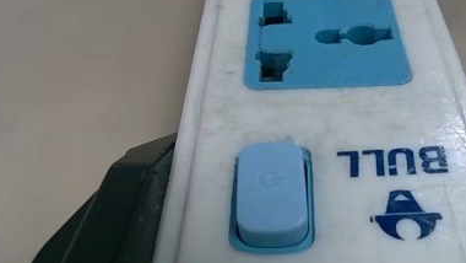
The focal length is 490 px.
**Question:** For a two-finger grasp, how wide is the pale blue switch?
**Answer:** 0.4 inches

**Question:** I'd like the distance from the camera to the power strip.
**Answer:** 3.5 inches

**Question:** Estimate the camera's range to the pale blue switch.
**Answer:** 2.8 inches

